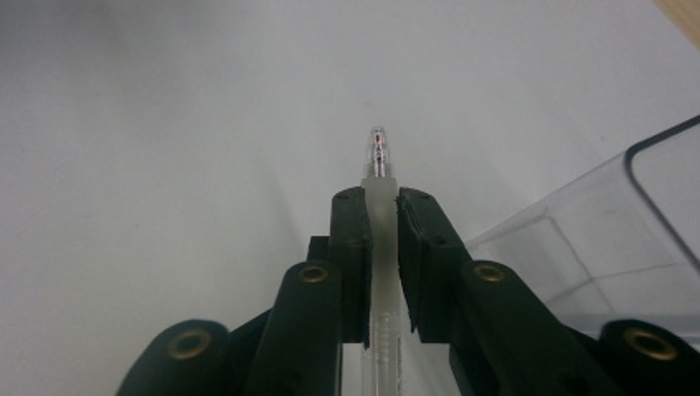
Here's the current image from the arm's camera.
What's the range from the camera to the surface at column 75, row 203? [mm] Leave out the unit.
161
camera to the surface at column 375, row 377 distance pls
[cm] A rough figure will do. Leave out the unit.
8
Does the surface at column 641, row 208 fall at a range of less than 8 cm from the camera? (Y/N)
N
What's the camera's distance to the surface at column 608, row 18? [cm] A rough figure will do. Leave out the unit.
23
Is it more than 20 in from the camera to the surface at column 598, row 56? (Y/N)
N
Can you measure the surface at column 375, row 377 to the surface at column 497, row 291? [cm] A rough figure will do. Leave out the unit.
4
